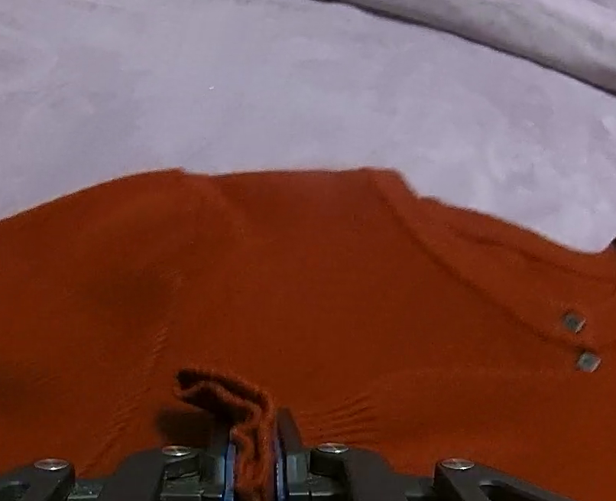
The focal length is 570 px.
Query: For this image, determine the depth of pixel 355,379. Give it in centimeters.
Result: 19.3
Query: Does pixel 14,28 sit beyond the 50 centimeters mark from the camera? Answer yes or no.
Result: no
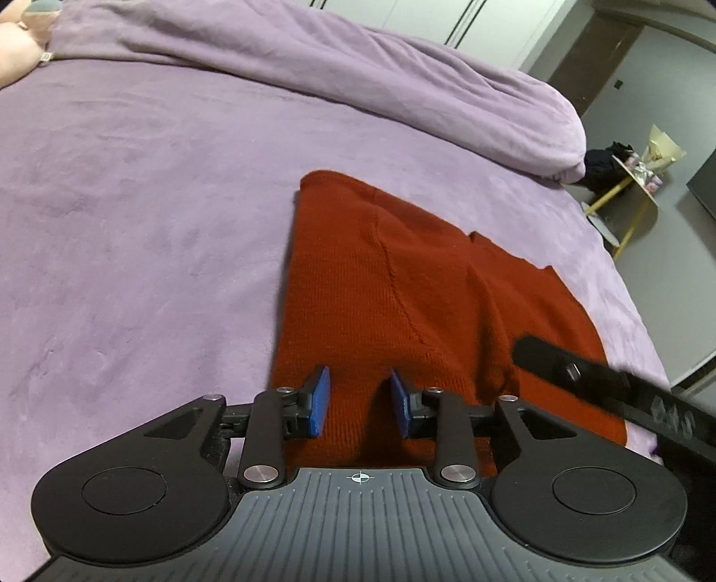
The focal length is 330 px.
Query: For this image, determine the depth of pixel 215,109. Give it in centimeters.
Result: 35.9
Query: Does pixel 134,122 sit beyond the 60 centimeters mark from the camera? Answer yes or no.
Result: no
